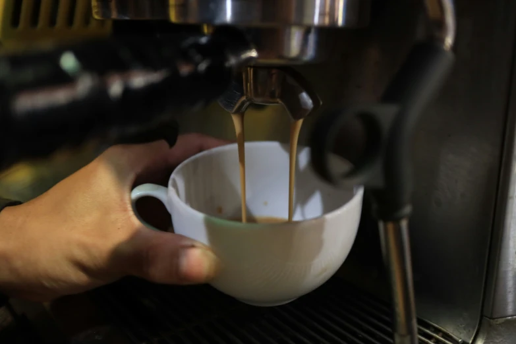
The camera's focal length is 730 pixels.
How far apart are the white ceramic cup near (261, 244) and the cup rim near (278, 224) in real space, point to point? Measure in mm. Leave out the unit.
13
Does the white ceramic cup fit in 40 mm of space side to side?
nope
Tell me how long the cup rim is, end to end. Measure in mm. Leave out the unit.
94
